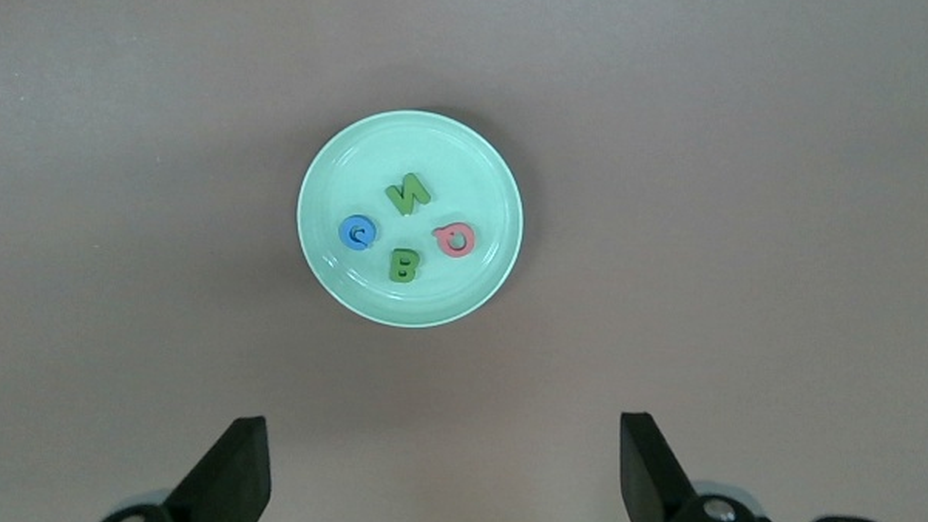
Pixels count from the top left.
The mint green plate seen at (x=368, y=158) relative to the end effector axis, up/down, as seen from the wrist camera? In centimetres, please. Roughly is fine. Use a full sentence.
On the wrist cam picture, the mint green plate is away from where the fingers aim, vertically, by 6cm up.
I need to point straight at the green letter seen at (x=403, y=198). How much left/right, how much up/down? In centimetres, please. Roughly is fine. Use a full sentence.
For a straight-on approach to the green letter seen at (x=403, y=198), shift the end effector 6cm left and 2cm up.
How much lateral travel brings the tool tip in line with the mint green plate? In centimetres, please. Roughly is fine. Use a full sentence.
Compared with the fingertips, the mint green plate sits off to the side by 9cm left.
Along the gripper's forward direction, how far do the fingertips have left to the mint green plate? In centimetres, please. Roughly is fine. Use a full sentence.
Looking down the gripper's axis, the fingertips are behind the mint green plate by 38cm.
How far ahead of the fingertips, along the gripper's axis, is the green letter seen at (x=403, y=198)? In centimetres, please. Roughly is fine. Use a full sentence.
The fingertips would draw even with the green letter seen at (x=403, y=198) after a forward move of 38cm.
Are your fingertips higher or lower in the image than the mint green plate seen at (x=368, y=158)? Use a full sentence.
In the image, the fingertips appear lower than the mint green plate seen at (x=368, y=158).
